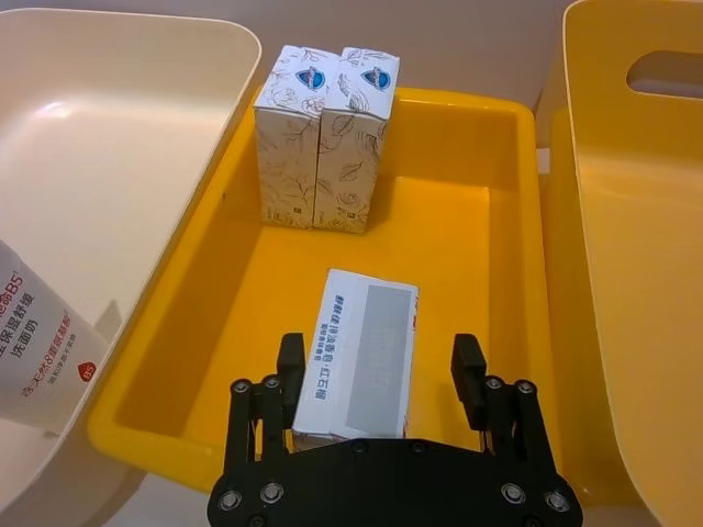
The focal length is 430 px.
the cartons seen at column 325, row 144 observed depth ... 9.3 in
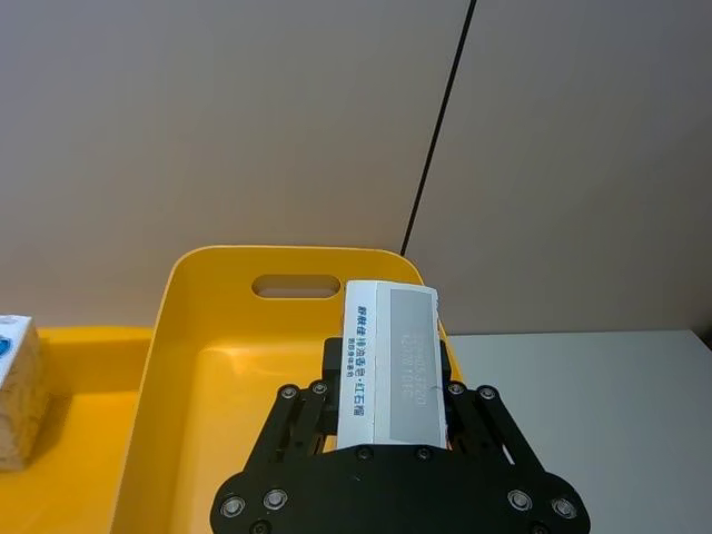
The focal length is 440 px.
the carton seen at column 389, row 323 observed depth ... 5.9 in
